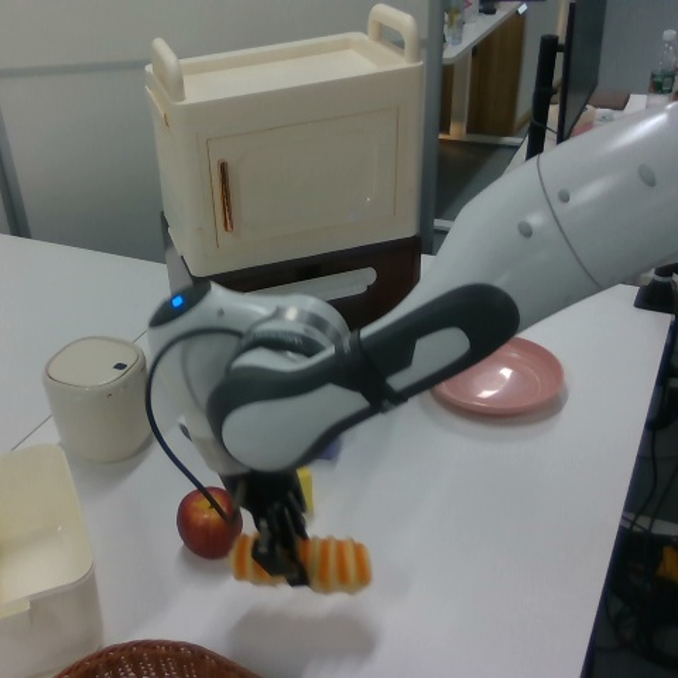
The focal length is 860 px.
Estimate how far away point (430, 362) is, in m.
0.621
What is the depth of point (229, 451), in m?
0.691
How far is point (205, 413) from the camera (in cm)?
79.3
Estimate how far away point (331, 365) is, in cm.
64.0
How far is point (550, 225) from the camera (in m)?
0.588
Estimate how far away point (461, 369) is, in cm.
62.5
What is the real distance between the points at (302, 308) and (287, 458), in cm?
14.2
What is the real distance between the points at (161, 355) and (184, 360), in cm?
2.3
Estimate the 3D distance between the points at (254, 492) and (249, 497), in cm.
1.0
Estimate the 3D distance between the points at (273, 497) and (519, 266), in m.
0.359
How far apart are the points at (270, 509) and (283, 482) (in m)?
0.030
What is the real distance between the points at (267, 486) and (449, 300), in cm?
31.5
